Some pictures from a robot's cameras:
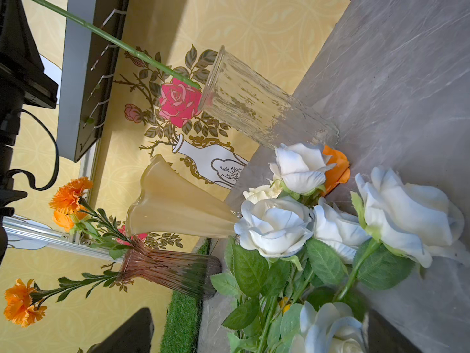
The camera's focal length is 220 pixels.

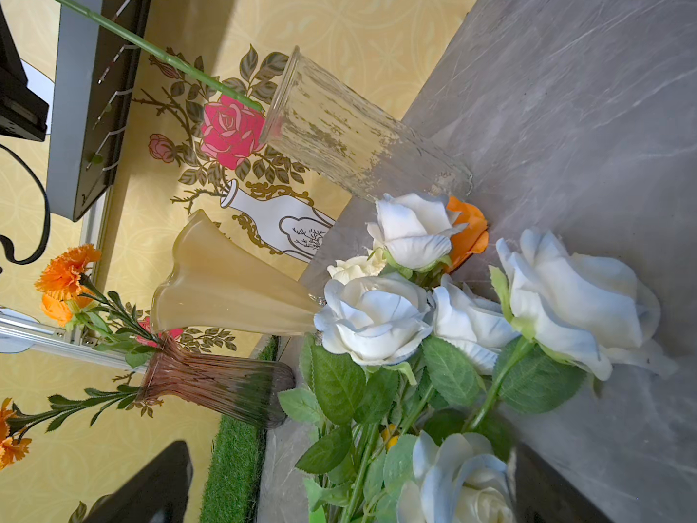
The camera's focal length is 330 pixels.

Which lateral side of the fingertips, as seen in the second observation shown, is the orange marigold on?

left

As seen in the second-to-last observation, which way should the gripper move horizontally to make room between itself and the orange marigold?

right

